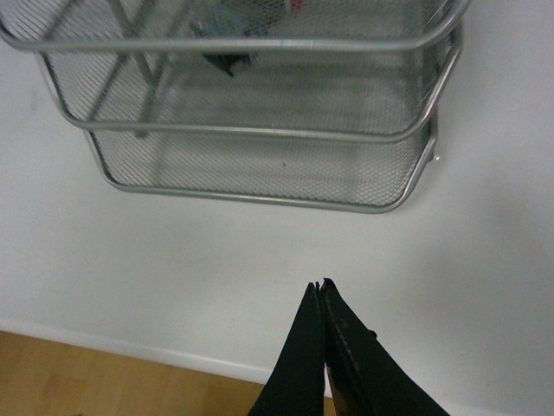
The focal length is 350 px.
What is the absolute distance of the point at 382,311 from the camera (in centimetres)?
25.6

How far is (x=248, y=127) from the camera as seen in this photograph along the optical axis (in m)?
0.23

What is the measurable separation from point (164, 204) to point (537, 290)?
311mm

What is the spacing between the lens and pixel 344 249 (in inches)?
11.04

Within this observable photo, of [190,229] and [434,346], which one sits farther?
[190,229]

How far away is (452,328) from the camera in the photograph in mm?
244

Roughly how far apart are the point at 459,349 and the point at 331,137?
0.562 feet

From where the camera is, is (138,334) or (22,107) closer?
(138,334)

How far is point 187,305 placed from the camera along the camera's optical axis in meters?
0.28

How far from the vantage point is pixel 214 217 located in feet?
1.02

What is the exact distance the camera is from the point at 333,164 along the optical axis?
31.1 cm

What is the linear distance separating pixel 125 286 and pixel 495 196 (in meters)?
0.32

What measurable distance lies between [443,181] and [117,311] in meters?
0.30

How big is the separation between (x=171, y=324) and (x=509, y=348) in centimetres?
24.8

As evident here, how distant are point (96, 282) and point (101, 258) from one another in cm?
2.2

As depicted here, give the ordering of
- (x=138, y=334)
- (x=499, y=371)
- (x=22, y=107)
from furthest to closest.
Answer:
1. (x=22, y=107)
2. (x=138, y=334)
3. (x=499, y=371)

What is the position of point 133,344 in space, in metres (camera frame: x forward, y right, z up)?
(0.276, -0.116, -0.106)

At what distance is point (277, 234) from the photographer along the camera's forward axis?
11.59 inches

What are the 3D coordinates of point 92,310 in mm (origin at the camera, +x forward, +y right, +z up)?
(294, -159, -84)

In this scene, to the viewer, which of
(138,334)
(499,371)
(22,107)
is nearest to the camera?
(499,371)

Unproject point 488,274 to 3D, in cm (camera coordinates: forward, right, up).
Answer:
(25.6, 15.8, -4.6)

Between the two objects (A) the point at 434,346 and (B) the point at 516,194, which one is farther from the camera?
(B) the point at 516,194

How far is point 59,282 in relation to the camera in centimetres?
31.0
